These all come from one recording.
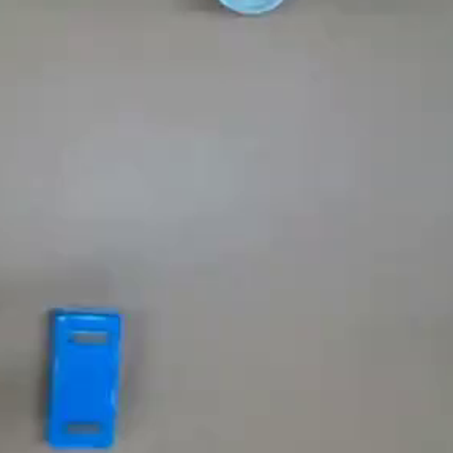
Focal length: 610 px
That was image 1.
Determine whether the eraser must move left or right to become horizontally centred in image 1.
right
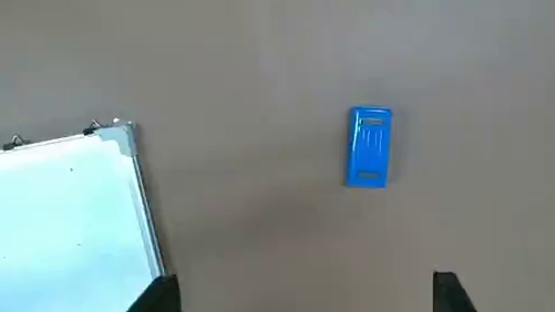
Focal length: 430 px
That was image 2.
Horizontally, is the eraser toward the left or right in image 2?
right
